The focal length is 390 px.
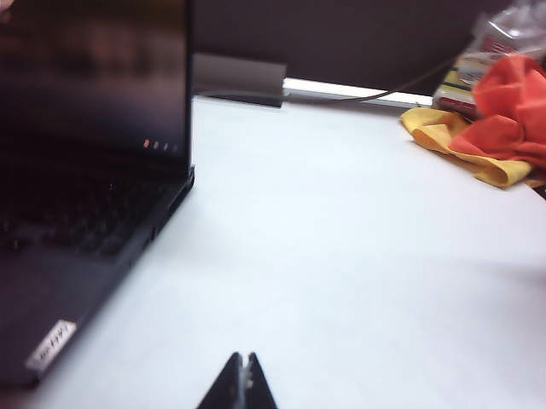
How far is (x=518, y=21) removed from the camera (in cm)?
62.8

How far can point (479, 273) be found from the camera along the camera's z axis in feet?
1.176

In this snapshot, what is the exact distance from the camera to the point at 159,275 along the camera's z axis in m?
0.305

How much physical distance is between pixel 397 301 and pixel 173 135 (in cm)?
25.5

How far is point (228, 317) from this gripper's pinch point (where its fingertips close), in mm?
190

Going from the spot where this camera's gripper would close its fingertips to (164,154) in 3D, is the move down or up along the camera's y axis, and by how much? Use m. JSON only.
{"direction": "up", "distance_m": 0.086}

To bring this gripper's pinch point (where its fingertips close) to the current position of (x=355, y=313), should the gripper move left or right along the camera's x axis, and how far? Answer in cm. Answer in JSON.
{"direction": "right", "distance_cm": 6.8}

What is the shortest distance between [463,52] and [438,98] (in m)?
0.120

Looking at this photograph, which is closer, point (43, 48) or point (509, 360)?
point (509, 360)

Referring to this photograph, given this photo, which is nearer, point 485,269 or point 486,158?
point 485,269

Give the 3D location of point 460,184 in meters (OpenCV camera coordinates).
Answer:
(0.240, -0.025, 0.513)

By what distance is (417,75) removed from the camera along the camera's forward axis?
0.744 m

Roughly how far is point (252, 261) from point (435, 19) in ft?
1.954

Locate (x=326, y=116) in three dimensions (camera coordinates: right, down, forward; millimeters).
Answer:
(85, -154, 684)

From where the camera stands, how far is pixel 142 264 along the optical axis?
314 mm

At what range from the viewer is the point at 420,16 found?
2.251 ft

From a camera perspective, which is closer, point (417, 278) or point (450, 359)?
point (450, 359)

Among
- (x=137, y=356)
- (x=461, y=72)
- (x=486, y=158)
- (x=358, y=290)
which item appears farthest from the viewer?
(x=461, y=72)

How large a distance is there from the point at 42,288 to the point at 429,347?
10.55 inches

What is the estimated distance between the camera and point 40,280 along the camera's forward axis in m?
0.260

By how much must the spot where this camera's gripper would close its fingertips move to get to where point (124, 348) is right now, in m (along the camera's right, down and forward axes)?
(-0.088, 0.055, 0.151)

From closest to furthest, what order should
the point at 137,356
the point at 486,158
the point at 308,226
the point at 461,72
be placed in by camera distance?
the point at 137,356, the point at 308,226, the point at 486,158, the point at 461,72

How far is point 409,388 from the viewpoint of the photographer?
249mm

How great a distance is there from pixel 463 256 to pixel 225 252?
0.752ft

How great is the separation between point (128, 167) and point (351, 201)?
0.244 meters

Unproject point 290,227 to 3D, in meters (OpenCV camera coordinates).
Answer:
(0.012, 0.024, 0.382)

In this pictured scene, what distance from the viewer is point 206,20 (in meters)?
0.722
